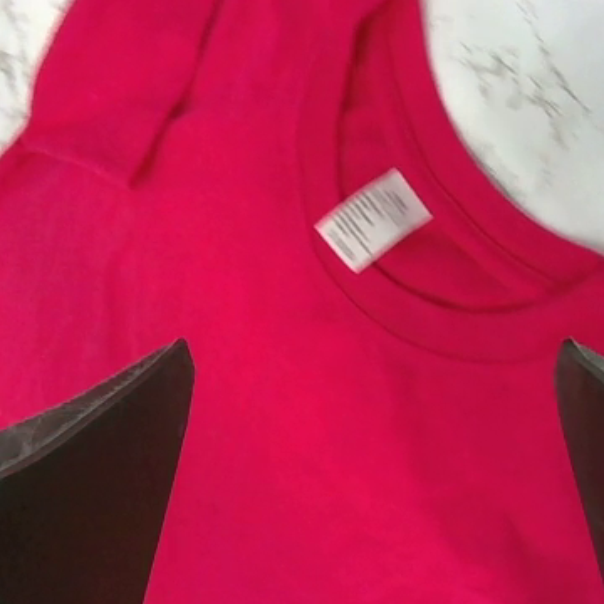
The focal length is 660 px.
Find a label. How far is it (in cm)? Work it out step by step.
Position in the image: (374, 220)
Endpoints: (333, 250), (414, 190)
Size in pixels = √((414 - 333)² + (250 - 190)²) = 101 px
Physical size ≈ 4.5 cm
Depth = focal length · physical size / size in pixels = 660 · 4.5 / 101 = 29.4 cm
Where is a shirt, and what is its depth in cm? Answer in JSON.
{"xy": [351, 505], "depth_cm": 30.1}
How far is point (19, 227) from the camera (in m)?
0.403
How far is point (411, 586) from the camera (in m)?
0.288
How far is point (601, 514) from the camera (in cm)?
12.2
